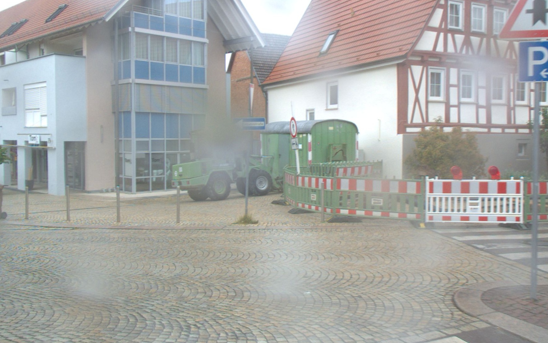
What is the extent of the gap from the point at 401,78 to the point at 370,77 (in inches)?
76.3

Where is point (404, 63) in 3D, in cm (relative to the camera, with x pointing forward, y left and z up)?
(2035, -497, 393)

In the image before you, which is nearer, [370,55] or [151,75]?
[370,55]

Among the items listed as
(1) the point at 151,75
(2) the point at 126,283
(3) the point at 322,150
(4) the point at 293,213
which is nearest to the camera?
(2) the point at 126,283

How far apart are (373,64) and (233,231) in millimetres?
11947

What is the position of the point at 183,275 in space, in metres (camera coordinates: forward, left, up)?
(7.99, 1.32, -1.46)

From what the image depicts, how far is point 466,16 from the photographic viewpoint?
19.1 feet

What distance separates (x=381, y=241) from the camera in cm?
1052

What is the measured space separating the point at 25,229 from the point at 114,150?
60.5ft

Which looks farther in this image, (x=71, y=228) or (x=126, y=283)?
(x=71, y=228)

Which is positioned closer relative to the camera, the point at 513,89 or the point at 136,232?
the point at 136,232

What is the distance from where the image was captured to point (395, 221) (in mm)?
12465

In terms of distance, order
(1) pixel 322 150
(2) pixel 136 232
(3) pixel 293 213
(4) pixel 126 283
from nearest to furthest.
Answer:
(4) pixel 126 283, (2) pixel 136 232, (3) pixel 293 213, (1) pixel 322 150

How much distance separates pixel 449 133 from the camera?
19260mm

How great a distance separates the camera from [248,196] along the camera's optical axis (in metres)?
21.7

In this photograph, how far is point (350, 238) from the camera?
425 inches

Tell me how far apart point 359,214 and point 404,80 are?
944 centimetres

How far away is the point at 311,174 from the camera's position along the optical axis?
54.8ft

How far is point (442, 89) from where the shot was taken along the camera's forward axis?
21644mm

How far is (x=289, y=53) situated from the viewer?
30993mm

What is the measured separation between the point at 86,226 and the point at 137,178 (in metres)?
17.2

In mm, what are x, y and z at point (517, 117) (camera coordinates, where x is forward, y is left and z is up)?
(23428, -10695, 2270)

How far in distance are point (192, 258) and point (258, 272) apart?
1.66 metres
